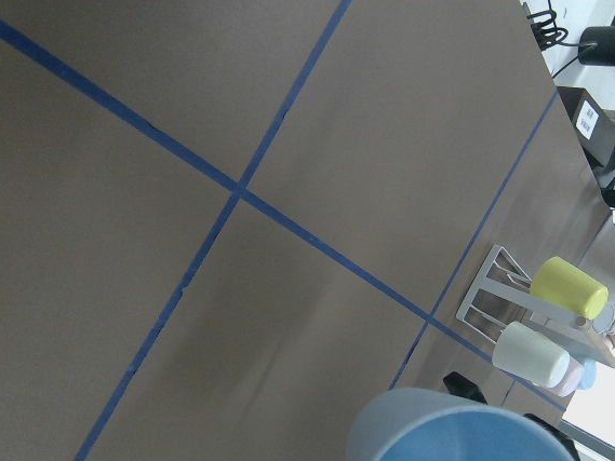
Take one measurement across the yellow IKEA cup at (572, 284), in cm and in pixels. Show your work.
Actual size: about 6.0 cm
Opposite edges: (562, 306), (580, 270)
Size in the image = sqrt((580 - 562)^2 + (306 - 270)^2) = 40 px
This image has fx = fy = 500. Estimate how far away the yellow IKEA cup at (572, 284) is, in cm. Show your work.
Distance from the camera = focal length * actual size / size in the image = 500 * 6.0 / 40 = 75.0 cm
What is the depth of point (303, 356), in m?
0.583
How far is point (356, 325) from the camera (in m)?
0.629
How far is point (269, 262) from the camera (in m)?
0.506
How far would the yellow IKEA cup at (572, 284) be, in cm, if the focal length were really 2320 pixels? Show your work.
Distance from the camera = focal length * actual size / size in the image = 2320 * 6.0 / 40 = 348.0 cm
